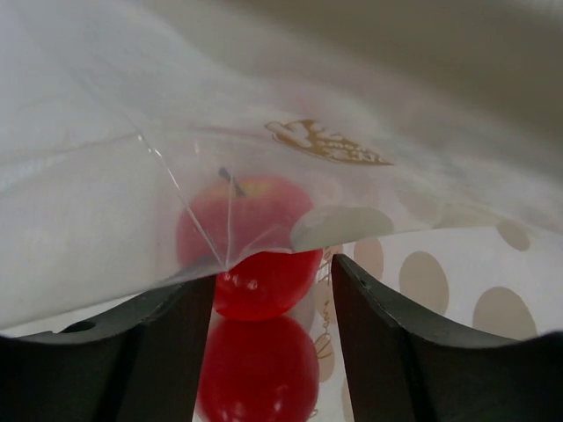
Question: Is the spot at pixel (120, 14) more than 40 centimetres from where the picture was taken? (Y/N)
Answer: N

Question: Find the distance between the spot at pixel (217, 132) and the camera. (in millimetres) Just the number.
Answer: 210

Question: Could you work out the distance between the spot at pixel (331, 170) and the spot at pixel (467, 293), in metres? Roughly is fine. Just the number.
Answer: 0.15

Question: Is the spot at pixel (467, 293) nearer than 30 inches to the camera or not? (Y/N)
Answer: Y

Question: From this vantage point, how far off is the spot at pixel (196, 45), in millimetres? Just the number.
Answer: 215

